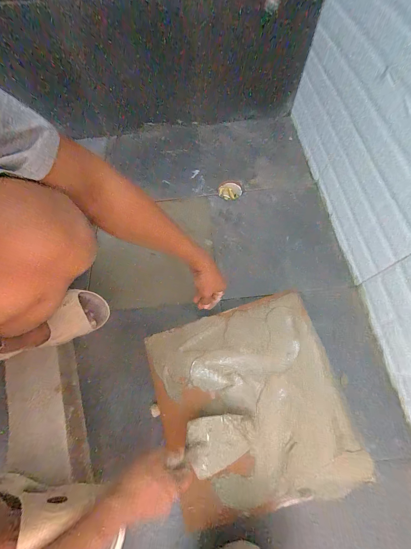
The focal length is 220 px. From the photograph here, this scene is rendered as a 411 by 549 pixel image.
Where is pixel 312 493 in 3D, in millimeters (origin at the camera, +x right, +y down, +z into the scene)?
(200, 410, 417)

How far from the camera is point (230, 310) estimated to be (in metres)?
0.529

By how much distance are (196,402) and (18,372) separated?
37.6 cm

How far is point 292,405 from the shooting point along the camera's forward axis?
0.461 metres

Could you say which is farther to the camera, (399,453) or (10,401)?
(399,453)

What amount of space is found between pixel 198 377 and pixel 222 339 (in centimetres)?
10.1

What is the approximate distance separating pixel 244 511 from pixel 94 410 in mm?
363

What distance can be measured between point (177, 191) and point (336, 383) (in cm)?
70.0

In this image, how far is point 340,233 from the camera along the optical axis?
0.680 metres

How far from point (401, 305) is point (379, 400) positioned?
0.237 meters

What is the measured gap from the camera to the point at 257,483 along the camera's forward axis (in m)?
0.439

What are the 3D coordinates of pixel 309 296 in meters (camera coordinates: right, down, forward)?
(0.326, 0.069, 0.700)

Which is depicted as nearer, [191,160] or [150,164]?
[150,164]

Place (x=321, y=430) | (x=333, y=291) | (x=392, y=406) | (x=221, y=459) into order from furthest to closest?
(x=333, y=291)
(x=392, y=406)
(x=321, y=430)
(x=221, y=459)

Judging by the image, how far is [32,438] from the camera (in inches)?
16.59

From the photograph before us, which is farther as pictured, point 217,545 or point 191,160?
point 191,160

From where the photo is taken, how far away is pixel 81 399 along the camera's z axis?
48.3 centimetres

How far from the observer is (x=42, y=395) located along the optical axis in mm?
459

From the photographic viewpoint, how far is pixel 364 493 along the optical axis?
1.655 ft

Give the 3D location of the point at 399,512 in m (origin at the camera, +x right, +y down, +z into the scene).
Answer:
(0.406, 0.497, 0.467)

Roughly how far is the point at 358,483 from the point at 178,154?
0.851 metres

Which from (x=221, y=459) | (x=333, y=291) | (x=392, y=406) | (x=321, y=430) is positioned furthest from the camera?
(x=333, y=291)

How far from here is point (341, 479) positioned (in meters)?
0.413
